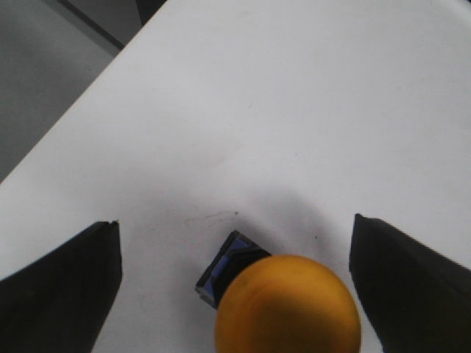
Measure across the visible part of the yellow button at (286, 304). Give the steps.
Actual size: about 3.7 cm
Endpoints: (219, 304), (355, 304)
Size in the image = 355 - 219 = 136 px
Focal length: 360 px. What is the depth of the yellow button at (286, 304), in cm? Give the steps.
Depth = focal length * actual size / size in the image = 360 * 3.7 / 136 = 9.8 cm
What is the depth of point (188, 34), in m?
0.183
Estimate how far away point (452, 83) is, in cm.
19.9
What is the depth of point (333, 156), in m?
0.184
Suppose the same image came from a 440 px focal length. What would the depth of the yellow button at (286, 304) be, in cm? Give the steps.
Depth = focal length * actual size / size in the image = 440 * 3.7 / 136 = 12.0 cm
